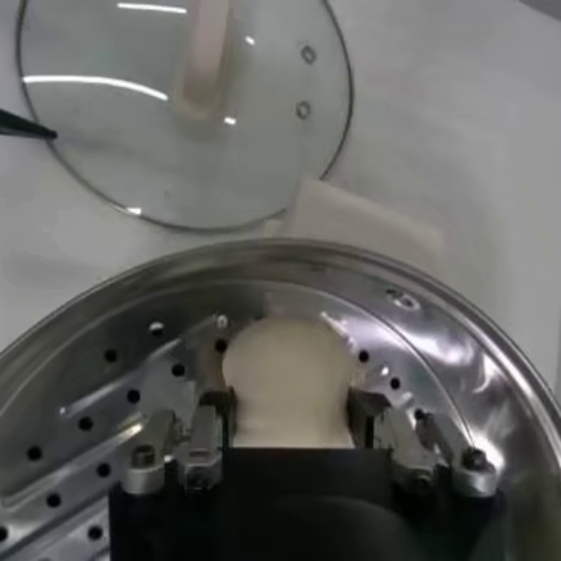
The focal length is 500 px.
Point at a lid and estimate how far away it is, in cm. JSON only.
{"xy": [189, 93], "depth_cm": 38.3}
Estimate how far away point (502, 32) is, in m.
0.522
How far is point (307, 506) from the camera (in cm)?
13.5
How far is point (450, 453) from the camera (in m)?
0.158
